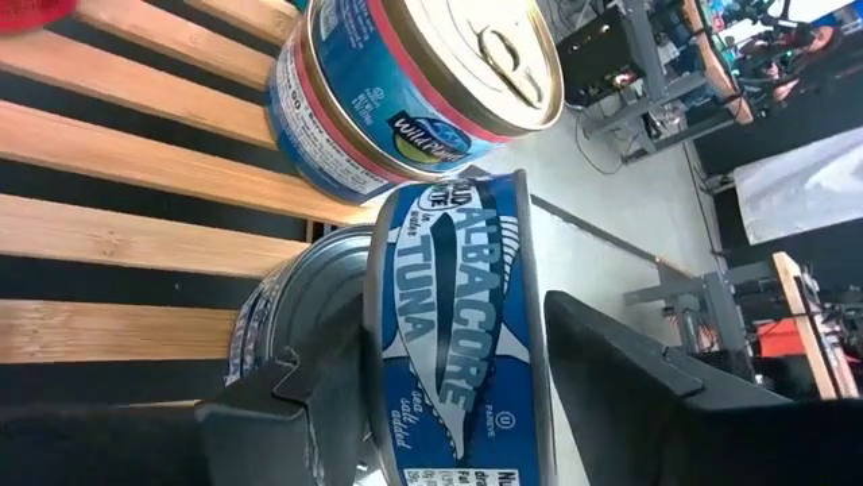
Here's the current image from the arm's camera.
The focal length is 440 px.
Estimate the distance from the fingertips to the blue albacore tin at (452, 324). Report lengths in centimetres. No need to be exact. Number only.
2
